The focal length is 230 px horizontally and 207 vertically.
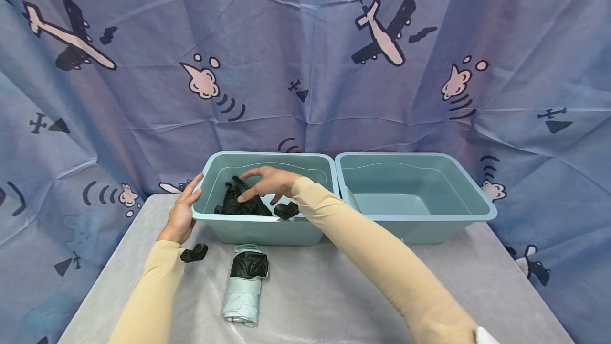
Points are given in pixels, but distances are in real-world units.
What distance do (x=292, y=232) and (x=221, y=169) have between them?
0.874 ft

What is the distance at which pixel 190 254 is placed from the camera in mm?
442

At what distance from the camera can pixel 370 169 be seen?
72.2cm

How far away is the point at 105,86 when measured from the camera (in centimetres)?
50.5

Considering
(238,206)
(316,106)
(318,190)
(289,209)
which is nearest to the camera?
(318,190)

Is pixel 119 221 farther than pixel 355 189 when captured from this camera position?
No

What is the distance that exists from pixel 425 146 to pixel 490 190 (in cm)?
22.6

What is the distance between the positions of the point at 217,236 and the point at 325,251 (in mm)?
283

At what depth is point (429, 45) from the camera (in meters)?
0.449

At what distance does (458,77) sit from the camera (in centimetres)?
53.3

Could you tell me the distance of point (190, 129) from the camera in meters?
0.603

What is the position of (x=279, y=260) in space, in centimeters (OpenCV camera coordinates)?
(-4.0, 24.1, 56.6)

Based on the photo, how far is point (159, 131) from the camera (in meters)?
0.587

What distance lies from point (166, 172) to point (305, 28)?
557mm

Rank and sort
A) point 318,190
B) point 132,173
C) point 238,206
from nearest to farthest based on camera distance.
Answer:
point 318,190
point 238,206
point 132,173

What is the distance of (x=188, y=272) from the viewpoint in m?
0.544

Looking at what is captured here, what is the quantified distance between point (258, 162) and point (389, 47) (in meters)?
0.427

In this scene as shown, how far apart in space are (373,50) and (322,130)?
8.64 inches

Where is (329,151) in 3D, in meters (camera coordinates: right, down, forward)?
(0.097, -0.067, 0.652)

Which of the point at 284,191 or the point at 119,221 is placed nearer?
the point at 284,191

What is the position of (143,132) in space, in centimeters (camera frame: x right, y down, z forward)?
(-39.1, -11.4, 58.8)

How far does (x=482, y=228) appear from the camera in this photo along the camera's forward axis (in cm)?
63.8
